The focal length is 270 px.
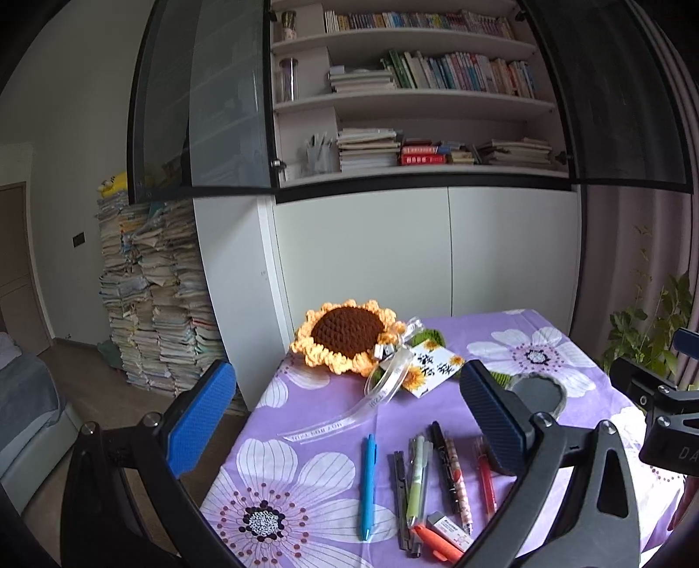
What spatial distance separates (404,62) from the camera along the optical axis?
0.707 m

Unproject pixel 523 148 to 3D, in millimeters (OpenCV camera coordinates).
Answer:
(628, -499, 732)

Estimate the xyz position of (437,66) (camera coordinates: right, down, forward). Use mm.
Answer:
(320, -805, 700)

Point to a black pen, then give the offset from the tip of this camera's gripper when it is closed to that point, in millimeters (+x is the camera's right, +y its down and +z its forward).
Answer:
(444, 463), offset (102, 159, 102)

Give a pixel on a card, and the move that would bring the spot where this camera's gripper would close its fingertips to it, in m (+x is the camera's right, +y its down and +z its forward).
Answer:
[430,367], offset (0.121, 0.089, 0.249)

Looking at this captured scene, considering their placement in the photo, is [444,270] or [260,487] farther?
[444,270]

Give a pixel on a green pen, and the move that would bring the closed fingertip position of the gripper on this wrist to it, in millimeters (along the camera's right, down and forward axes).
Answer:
[417, 485], offset (68, 166, 78)

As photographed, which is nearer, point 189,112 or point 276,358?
point 189,112

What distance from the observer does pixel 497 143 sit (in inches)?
28.99

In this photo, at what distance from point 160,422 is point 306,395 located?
0.355 metres

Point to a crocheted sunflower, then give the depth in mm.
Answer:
[345,337], 440 mm

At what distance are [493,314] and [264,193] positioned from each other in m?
0.664

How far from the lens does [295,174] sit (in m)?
0.800

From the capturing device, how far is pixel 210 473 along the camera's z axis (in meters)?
0.725

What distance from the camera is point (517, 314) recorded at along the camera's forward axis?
55.5cm

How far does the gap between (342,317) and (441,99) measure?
2.547 feet

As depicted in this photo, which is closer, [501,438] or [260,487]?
[501,438]

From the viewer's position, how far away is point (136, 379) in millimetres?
1097

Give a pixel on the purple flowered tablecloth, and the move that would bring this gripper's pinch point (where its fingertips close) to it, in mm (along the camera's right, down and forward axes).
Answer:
(306, 420), offset (-62, 152, 206)

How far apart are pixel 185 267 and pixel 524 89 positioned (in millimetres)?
1489

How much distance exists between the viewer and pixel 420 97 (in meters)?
0.685

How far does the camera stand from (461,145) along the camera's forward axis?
82.8cm

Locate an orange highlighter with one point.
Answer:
(437, 542)
